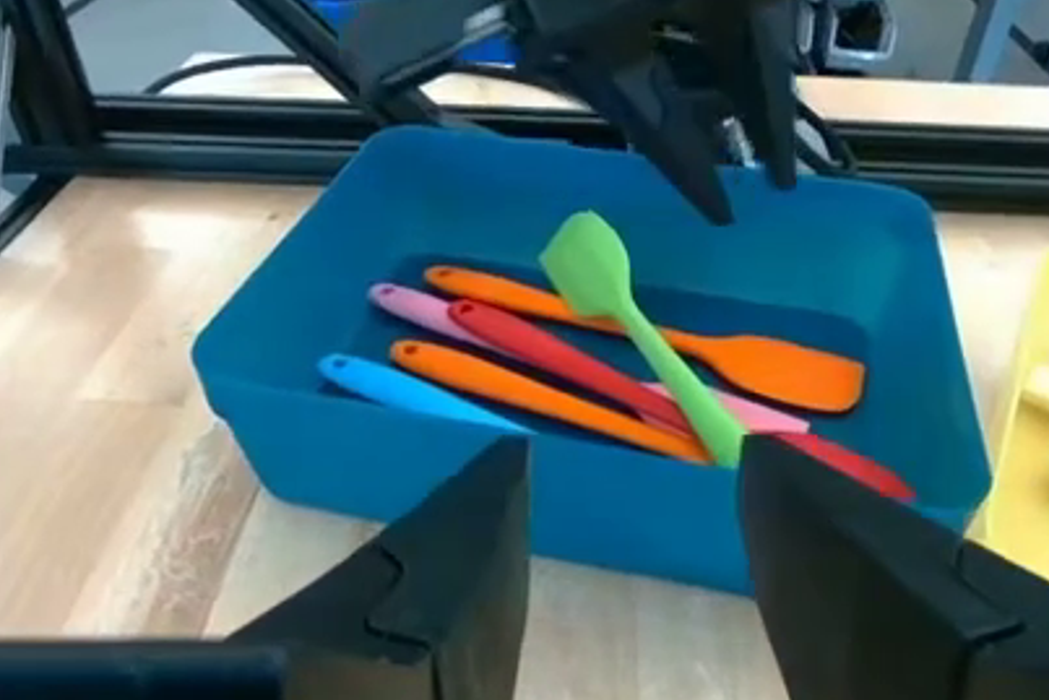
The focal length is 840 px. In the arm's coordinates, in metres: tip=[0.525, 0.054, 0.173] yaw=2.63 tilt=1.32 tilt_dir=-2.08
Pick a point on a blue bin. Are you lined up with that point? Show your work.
Blue bin: pixel (339, 415)
Going straight down, the gripper lands: below the image
Error right in the image ≈ -0.078 m
Error up in the image ≈ 0.123 m
Image right, in the arm's axes = (cos(yaw), sin(yaw)) = (cos(2.63), sin(2.63)) = (-0.872, 0.490)
Image up, in the arm's axes = (-sin(yaw), cos(yaw)) = (-0.490, -0.872)
Move = error right * image right + error up * image up = -0.078 * (-0.872, 0.490) + 0.123 * (-0.490, -0.872) = (0.008, -0.145) m
Goal = tip + move = (0.525, 0.054) + (0.008, -0.145) = (0.533, -0.091) m
Distance to move = sqrt(0.008^2 + (-0.145)^2) = 0.145 m
Lined up (within 0.02 m)? 0.145 >= 0.02, so no
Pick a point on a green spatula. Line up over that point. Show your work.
Green spatula: pixel (680, 386)
Going straight down, the gripper lands: below the image
Error right in the image ≈ 0.041 m
Error up in the image ≈ 0.180 m
Image right, in the arm's axes = (cos(yaw), sin(yaw)) = (cos(2.63), sin(2.63)) = (-0.872, 0.490)
Image up, in the arm's axes = (-sin(yaw), cos(yaw)) = (-0.490, -0.872)
Move = error right * image right + error up * image up = 0.041 * (-0.872, 0.490) + 0.180 * (-0.490, -0.872) = (-0.124, -0.137) m
Goal = tip + move = (0.525, 0.054) + (-0.124, -0.137) = (0.401, -0.083) m
Distance to move = sqrt((-0.124)^2 + (-0.137)^2) = 0.185 m
Already lined up (within 0.02 m)? 0.185 >= 0.02, so no
